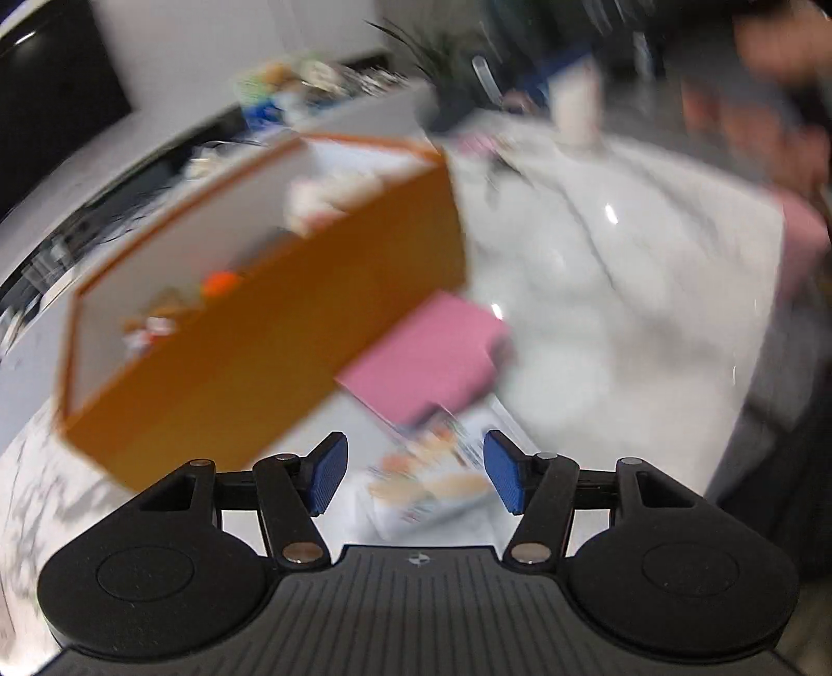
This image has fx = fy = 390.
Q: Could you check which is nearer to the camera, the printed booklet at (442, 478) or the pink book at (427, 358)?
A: Should be the printed booklet.
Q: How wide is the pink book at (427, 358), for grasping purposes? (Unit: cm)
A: About 9.6 cm, judging by the image.
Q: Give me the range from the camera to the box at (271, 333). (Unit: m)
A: Roughly 0.204 m from the viewpoint.
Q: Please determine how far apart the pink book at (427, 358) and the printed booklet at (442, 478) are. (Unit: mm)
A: About 77 mm.
